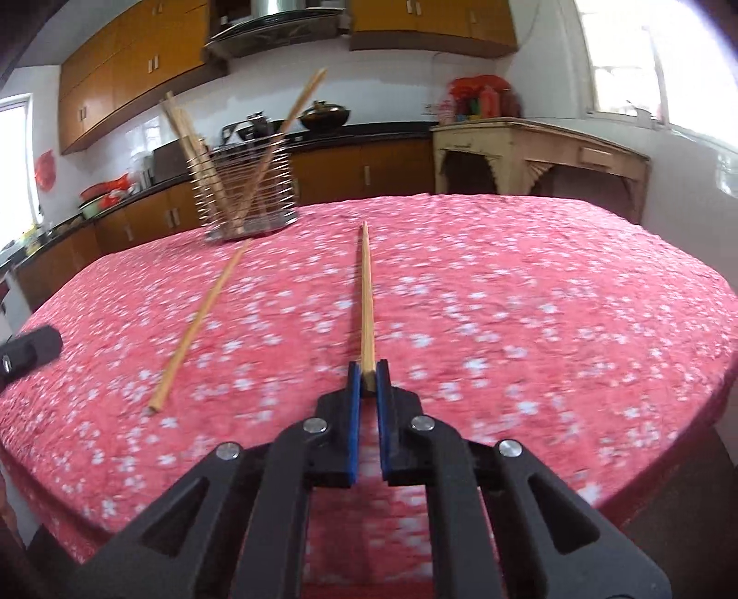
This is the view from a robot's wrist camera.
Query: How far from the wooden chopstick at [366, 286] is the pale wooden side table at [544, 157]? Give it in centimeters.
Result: Around 80.7cm
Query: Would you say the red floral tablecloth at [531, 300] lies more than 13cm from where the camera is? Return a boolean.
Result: True
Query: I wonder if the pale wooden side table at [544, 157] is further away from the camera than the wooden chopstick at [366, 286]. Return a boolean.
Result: True
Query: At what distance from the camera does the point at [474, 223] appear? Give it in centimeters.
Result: Around 33.3cm
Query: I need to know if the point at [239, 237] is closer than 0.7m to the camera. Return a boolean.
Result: True
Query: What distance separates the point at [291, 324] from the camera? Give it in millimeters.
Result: Around 176mm
